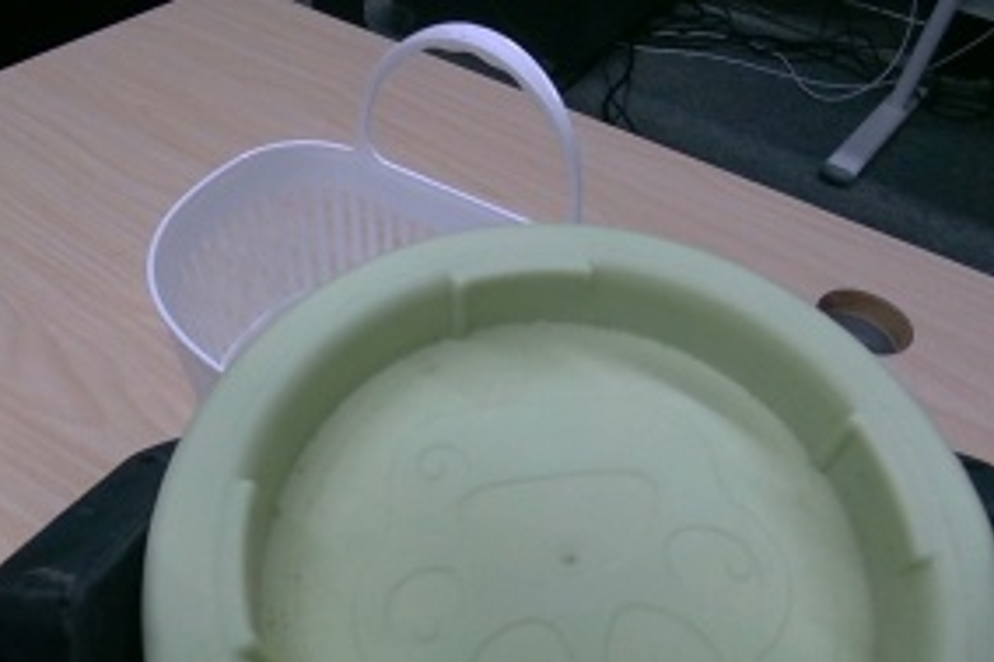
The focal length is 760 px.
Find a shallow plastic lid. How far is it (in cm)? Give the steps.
Pixel: (575, 586)
Endpoints: (152, 532), (988, 532)
Size in pixels = 988 - 152 = 836 px
Real size ≈ 7.3 cm
Distance from the camera = focal length × real size / size in pixels = 760 × 7.3 / 836 = 6.6 cm
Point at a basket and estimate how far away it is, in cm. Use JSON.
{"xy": [309, 204], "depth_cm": 30.3}
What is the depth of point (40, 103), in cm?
48.2
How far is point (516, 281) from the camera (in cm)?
8.0
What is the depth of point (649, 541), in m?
0.07
